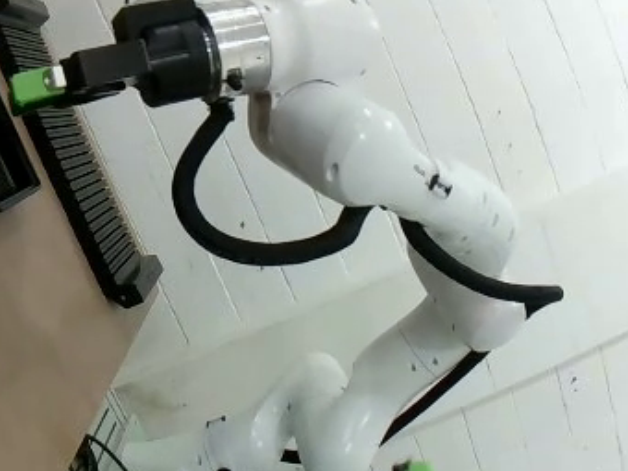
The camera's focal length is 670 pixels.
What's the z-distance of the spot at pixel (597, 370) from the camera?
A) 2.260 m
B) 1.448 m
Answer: A
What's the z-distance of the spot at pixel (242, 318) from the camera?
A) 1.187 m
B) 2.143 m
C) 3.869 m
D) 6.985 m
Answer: B
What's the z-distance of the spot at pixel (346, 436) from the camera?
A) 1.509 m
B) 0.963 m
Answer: B
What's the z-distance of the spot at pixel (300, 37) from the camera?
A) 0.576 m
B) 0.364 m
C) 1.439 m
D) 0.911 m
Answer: A
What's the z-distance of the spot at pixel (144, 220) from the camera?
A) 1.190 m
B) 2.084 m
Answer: B
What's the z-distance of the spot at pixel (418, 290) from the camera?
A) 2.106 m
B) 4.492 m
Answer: A
